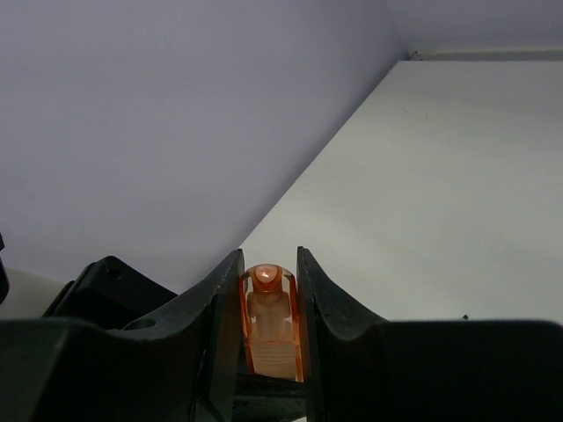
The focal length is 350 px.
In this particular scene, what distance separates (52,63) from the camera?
1.646 ft

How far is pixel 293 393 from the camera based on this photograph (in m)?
0.15

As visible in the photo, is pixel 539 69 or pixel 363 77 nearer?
pixel 539 69

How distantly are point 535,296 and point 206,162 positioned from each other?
540mm

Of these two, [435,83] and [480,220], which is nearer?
[480,220]

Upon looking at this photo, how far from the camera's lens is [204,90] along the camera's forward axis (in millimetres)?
611

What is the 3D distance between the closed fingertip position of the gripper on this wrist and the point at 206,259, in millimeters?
616

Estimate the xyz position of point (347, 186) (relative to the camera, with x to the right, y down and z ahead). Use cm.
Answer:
(11.3, -4.7, 61.8)

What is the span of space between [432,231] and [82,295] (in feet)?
1.39

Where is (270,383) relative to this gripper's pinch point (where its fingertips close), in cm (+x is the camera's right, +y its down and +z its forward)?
(0.0, 5.5, 0.2)

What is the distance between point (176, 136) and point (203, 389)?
1.966 feet

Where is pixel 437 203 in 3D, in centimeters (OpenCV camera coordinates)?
(21.6, -1.4, 48.4)

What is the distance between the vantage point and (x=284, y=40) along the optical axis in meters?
0.64

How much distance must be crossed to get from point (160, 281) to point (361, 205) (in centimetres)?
43.4

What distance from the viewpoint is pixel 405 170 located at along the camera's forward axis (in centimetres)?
55.4

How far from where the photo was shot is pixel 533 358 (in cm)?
3.2

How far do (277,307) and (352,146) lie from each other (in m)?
0.58

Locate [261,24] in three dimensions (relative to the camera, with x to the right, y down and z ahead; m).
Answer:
(-0.038, -0.336, 0.612)

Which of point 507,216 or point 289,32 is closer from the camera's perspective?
point 507,216

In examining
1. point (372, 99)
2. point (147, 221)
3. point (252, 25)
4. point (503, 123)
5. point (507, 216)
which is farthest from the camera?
point (372, 99)

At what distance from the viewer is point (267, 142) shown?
702mm

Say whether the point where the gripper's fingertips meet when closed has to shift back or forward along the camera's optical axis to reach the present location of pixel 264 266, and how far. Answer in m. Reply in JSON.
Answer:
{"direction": "back", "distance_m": 0.021}

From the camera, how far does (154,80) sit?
57.0 cm

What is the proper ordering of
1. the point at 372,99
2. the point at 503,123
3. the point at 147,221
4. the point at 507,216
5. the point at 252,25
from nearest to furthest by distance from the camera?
the point at 507,216
the point at 503,123
the point at 252,25
the point at 147,221
the point at 372,99

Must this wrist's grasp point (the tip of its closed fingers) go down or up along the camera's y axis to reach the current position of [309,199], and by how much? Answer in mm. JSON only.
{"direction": "up", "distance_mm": 47}

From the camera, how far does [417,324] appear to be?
34 millimetres

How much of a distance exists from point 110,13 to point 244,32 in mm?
211
